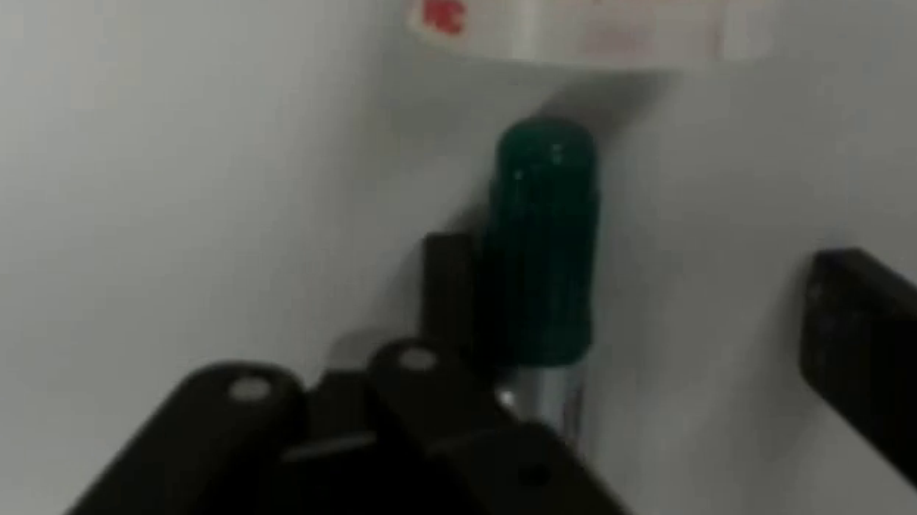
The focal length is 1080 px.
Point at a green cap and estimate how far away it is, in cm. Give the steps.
Location: (542, 206)
Endpoints: (531, 365), (546, 118)
Apparent size = √((546 − 531)² + (365 − 118)²) = 247 px
True size ≈ 3.6 cm
Distance from the camera = focal length × true size ÷ apparent size = 1080 × 3.6 ÷ 247 = 15.7 cm
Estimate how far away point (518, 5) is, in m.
0.117
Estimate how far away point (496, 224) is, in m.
0.158
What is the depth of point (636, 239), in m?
0.172
